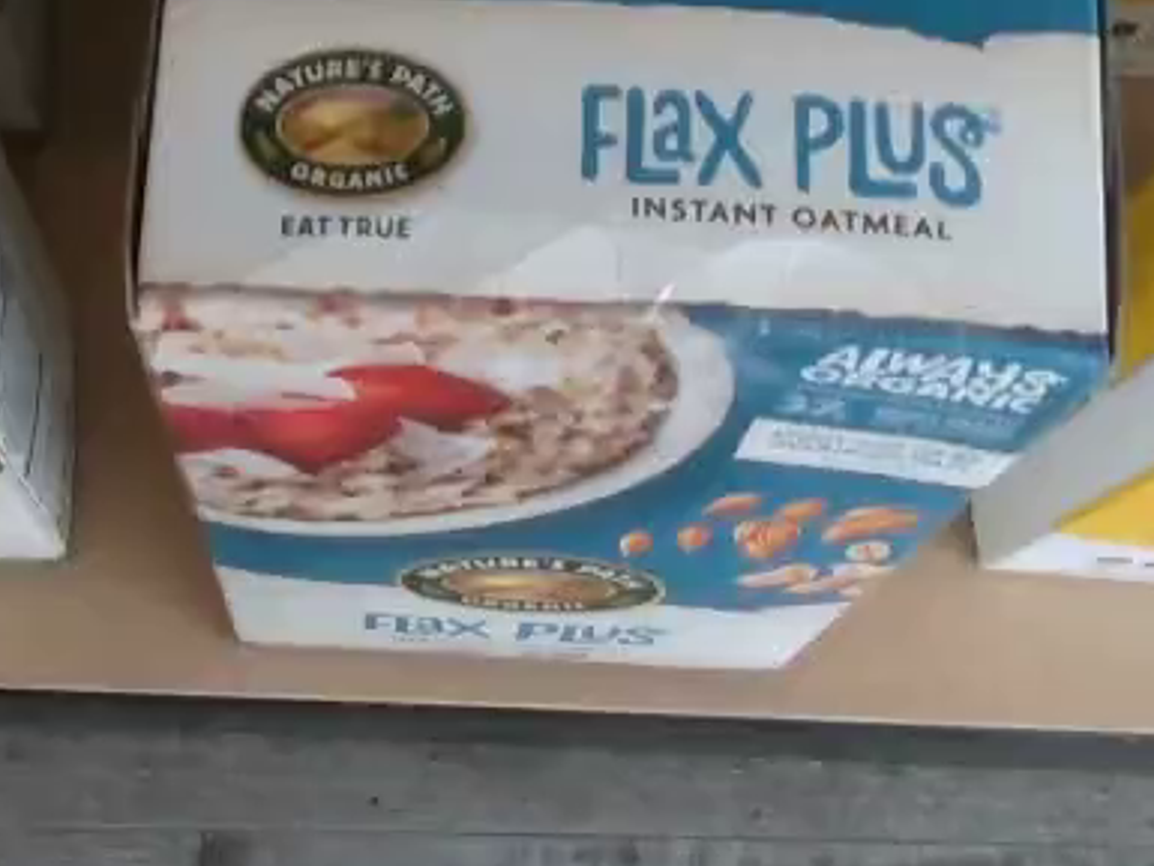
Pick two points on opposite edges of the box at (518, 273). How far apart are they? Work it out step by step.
Real size ≈ 12.1 cm
Endpoints: (138, 257), (1103, 299)
Apparent size = √((1103 − 138)² + (299 − 257)²) = 966 px
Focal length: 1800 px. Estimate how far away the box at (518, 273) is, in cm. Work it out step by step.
Depth = focal length × real size ÷ apparent size = 1800 × 12.1 ÷ 966 = 22.5 cm
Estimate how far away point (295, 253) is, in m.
0.23
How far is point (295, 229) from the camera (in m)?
0.23
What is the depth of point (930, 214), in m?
0.23
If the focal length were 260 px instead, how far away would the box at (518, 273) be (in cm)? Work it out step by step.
Depth = focal length × real size ÷ apparent size = 260 × 12.1 ÷ 966 = 3.3 cm
